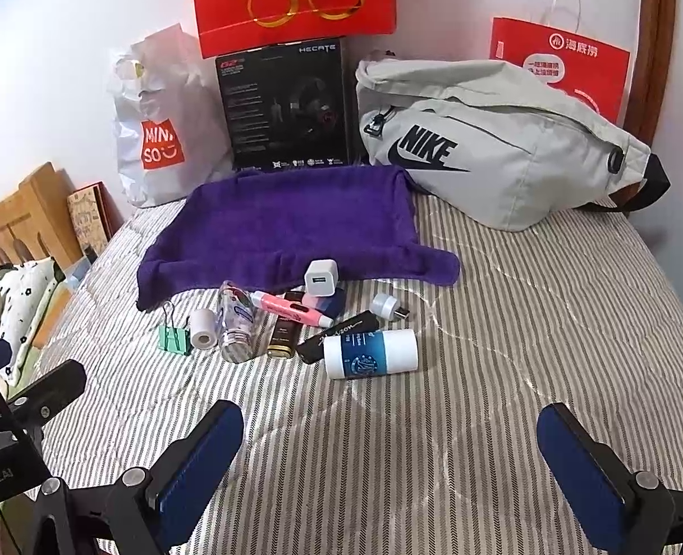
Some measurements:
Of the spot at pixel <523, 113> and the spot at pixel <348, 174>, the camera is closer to the spot at pixel <523, 113>.
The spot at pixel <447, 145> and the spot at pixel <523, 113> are 0.11 m apart.
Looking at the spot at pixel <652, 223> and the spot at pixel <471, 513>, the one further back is the spot at pixel <652, 223>.
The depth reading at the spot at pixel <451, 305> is 0.33 m.
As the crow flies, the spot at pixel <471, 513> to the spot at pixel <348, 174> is 0.46 m.
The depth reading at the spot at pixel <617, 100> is 0.38 m.
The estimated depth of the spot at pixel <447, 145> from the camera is 0.41 m.
